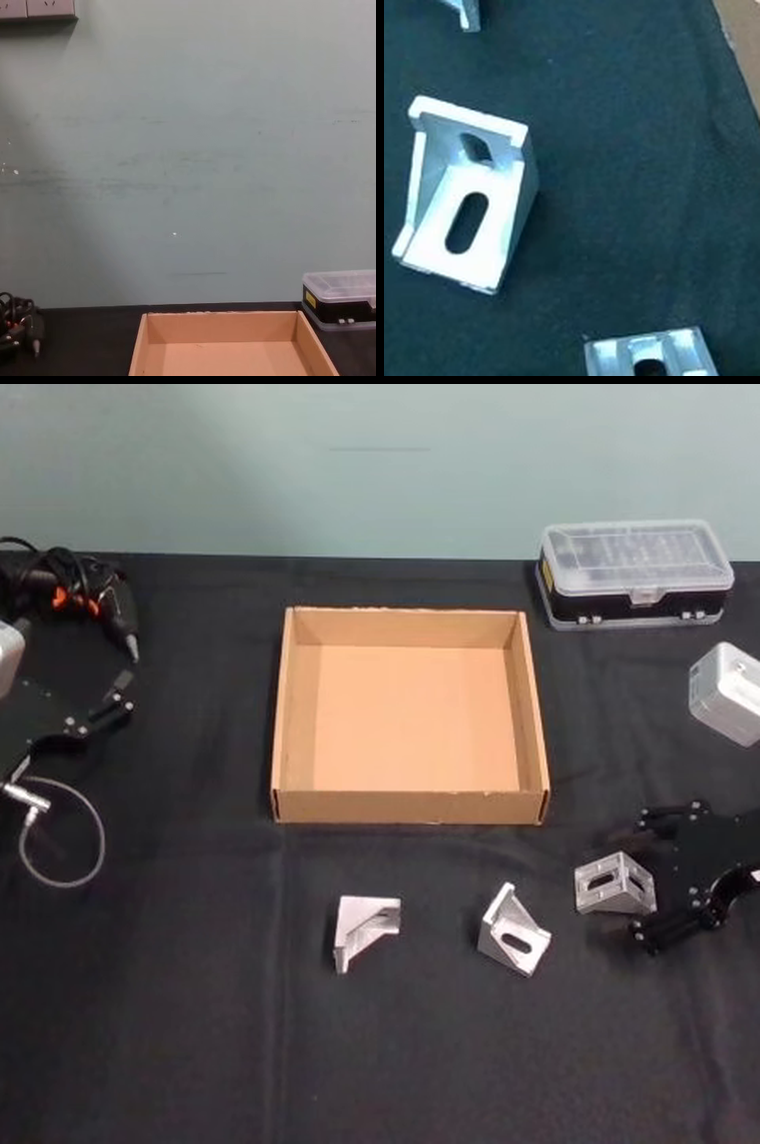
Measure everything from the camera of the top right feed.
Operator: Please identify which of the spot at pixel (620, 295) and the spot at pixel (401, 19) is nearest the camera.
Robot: spot at pixel (620, 295)
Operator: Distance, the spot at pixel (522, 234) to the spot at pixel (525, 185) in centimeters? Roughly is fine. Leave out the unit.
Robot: 2
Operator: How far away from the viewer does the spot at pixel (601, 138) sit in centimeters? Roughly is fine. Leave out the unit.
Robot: 23
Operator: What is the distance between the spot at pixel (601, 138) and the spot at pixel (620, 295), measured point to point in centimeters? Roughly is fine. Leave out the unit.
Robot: 6
